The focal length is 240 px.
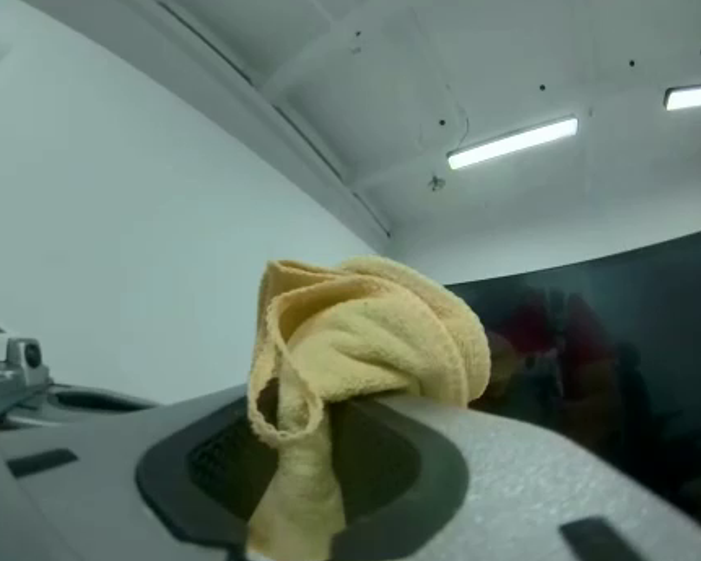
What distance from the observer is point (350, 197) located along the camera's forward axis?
10.448 feet

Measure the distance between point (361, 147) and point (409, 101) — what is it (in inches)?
31.25

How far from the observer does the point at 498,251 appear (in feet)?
9.947

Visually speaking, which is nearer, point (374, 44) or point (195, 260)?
point (195, 260)

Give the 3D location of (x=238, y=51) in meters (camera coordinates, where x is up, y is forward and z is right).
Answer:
(2.256, 1.635, -1.003)

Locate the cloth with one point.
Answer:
[352, 347]

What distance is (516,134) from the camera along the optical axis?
1.737 metres

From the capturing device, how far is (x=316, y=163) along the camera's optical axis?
2630mm

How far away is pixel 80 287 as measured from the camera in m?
0.645

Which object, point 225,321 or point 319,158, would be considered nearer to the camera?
point 225,321

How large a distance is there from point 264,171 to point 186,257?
0.981m

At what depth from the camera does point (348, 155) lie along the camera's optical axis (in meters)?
2.888

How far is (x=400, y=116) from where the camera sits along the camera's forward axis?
231.2 centimetres

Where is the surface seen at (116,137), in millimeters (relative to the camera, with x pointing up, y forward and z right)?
(734, 773, -1177)

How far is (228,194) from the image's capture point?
4.598 ft

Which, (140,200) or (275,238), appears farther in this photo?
(275,238)

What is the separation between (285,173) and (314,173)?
50.4 centimetres

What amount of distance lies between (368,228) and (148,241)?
9.879ft
